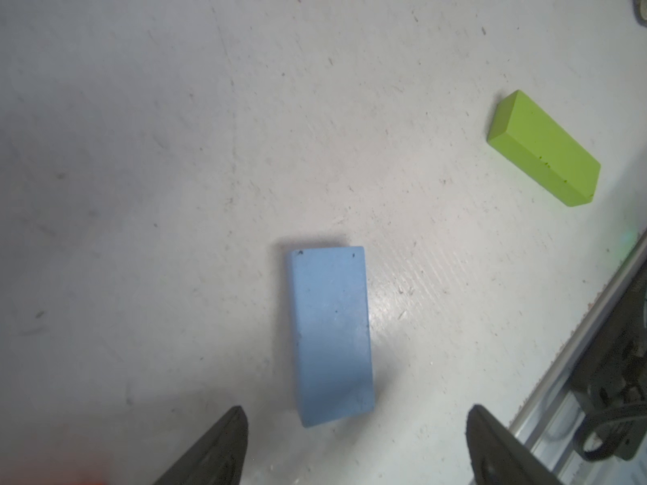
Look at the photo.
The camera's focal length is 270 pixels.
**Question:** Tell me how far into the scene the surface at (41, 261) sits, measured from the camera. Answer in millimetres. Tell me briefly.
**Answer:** The surface at (41, 261) has a depth from the camera of 86 mm.

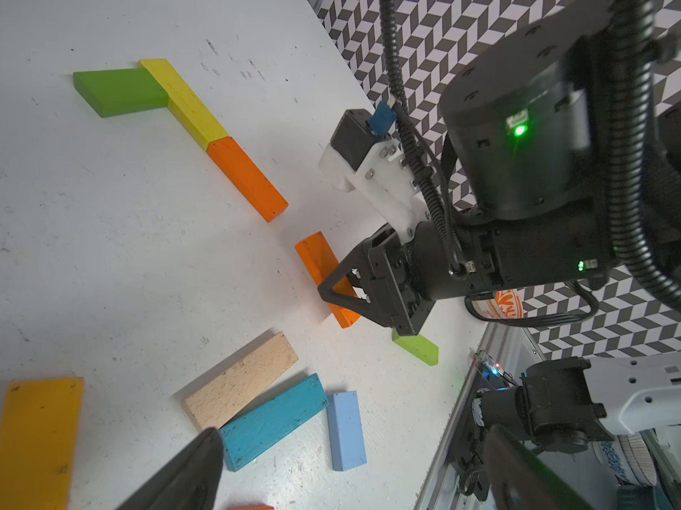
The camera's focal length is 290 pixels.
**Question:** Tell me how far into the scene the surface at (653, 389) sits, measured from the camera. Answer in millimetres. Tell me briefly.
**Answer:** The surface at (653, 389) has a depth from the camera of 251 mm.

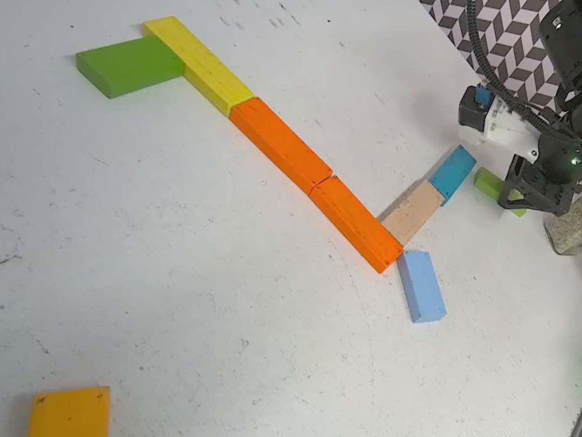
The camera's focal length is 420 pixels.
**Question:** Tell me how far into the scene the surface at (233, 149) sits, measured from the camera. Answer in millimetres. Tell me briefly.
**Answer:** The surface at (233, 149) has a depth from the camera of 385 mm.

